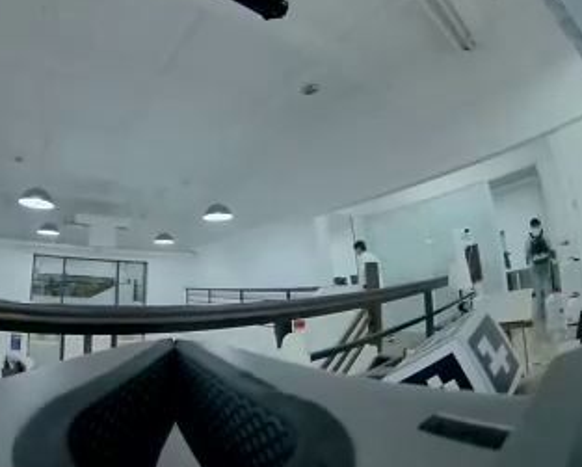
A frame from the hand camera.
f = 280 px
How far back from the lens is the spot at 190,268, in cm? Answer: About 682.6 cm from the camera.
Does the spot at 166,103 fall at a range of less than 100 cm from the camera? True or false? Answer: False.
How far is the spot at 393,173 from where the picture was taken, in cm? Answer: Depth: 379.8 cm.
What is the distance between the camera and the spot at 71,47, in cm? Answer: The camera is 194.7 cm from the spot at 71,47.
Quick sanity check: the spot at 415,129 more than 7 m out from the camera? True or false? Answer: False.
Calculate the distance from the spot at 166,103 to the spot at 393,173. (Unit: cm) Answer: Estimated: 315.6 cm.
